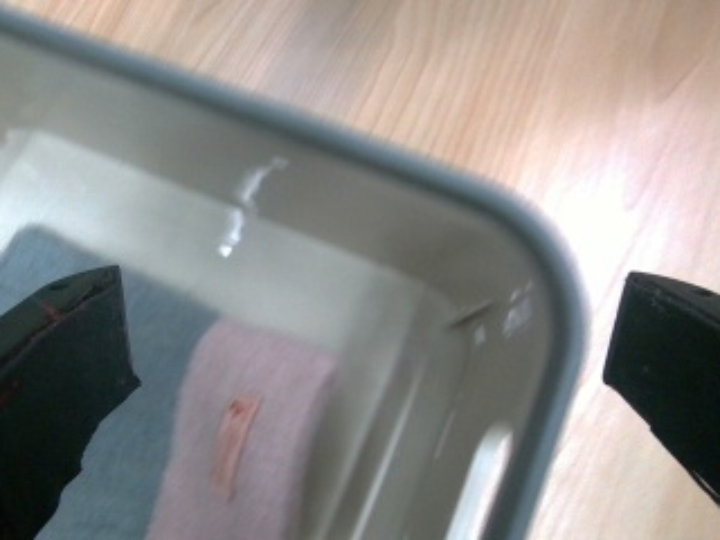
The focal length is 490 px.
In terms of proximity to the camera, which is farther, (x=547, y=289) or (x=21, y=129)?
(x=21, y=129)

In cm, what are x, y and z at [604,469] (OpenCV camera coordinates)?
(9.6, 7.9, 20.0)

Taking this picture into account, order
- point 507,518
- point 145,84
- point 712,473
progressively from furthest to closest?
1. point 145,84
2. point 507,518
3. point 712,473

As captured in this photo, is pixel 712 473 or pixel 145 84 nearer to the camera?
pixel 712 473

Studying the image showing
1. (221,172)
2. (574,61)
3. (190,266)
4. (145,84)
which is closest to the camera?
(145,84)

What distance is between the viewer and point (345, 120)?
233 mm

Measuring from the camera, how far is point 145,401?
0.172 metres

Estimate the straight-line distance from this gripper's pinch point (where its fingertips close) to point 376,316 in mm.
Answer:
95

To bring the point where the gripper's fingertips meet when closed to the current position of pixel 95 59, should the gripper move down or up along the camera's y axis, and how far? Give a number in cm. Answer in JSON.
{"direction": "up", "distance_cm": 7.2}

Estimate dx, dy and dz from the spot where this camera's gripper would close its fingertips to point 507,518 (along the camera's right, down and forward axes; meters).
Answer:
(0.033, 0.050, 0.001)

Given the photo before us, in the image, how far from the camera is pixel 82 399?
0.071 m

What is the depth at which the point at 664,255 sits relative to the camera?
222 millimetres

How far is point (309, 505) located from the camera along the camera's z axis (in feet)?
0.621

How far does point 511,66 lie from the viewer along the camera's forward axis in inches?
9.51

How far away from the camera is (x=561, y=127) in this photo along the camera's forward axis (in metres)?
0.235

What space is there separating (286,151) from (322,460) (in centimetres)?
12.1

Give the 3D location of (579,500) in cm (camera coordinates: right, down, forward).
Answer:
(8.5, 9.0, 19.6)

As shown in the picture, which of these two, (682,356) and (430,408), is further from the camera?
(430,408)

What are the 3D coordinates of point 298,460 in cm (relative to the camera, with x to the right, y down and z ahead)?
(-1.9, 5.7, 14.6)

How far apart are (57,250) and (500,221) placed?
0.169 meters

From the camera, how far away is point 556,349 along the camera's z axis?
0.125 metres

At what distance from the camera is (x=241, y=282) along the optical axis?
0.687 ft

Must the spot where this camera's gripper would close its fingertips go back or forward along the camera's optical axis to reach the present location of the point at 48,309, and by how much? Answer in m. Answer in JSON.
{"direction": "back", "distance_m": 0.046}

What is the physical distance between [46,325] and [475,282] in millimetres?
144

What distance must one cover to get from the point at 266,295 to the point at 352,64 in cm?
12.2

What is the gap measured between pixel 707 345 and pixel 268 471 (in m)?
0.116

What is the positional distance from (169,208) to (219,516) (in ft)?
0.438
